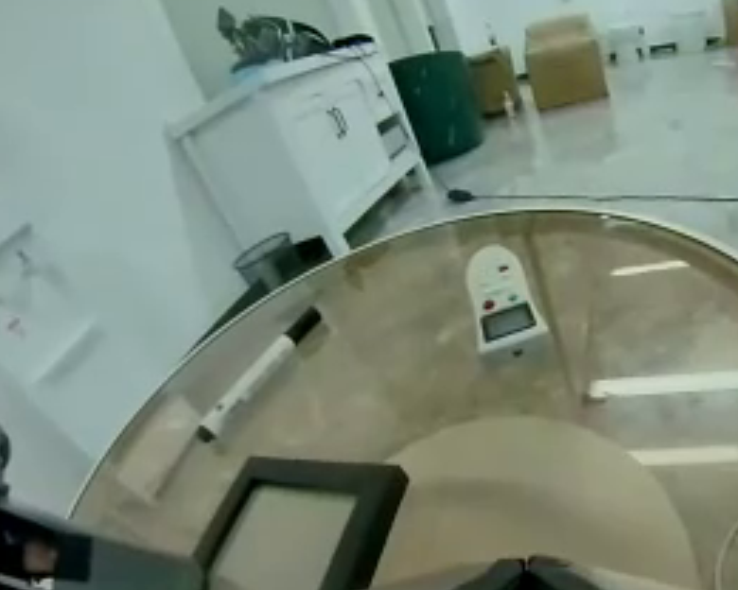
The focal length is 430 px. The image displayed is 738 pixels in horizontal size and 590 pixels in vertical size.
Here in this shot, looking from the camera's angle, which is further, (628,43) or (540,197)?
(628,43)

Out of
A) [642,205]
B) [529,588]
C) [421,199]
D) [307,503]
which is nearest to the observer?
[529,588]

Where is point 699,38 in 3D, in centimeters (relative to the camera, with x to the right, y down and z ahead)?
(364.2, -333.0, 382.6)

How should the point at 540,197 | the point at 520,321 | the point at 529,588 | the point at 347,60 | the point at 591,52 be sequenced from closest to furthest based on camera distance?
the point at 529,588
the point at 520,321
the point at 540,197
the point at 347,60
the point at 591,52

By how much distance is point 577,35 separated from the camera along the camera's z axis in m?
2.799

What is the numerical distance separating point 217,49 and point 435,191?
1300mm

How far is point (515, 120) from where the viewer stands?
3.069m

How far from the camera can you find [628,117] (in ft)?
7.118

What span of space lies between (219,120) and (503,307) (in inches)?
62.83

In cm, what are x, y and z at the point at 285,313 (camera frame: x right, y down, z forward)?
(-9.1, 1.9, 49.0)

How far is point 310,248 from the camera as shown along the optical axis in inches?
71.53

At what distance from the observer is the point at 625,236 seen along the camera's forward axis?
320 mm

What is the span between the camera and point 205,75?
201.9 centimetres

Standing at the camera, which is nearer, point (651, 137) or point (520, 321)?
point (520, 321)

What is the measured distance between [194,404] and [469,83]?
2659 mm

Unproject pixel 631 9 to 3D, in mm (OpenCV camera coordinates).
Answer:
(2826, -3614, 4117)

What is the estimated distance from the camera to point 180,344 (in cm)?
164.9

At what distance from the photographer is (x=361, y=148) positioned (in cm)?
190.8

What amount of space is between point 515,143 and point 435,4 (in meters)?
2.535

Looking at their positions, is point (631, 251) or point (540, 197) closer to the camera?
point (631, 251)

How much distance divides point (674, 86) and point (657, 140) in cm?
143.5

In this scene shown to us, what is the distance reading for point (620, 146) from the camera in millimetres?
1801

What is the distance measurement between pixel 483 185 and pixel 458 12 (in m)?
3.379
